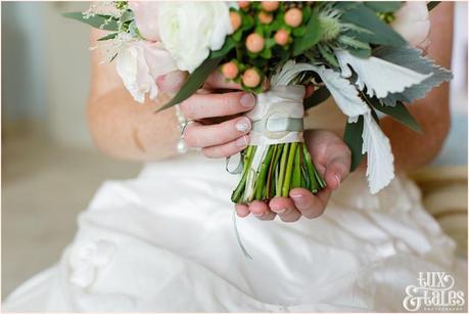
Input: Determine the distance from the green stem bundle at (276, 173) to the white ribbon wrap at (278, 116).
Output: 4.0 cm.
Input: Is the green stem bundle at (276, 173) less than 90 cm out from the lens?
Output: Yes.
Input: dist the spot at pixel (101, 81) to the silver bracelet at (181, 130)?
Output: 14.2 cm.
Input: Find the depth of the silver bracelet at (181, 130).
Output: 87.4 cm.
Input: Need depth of the white ribbon wrap at (278, 116) from the camera.
Output: 71.4 cm.
Input: Estimate how far from the lens the spot at pixel (198, 21) is.
Output: 63.5 cm.
Input: Could you estimate how far the spot at pixel (234, 251) is from the camera?
Output: 82.5 cm.
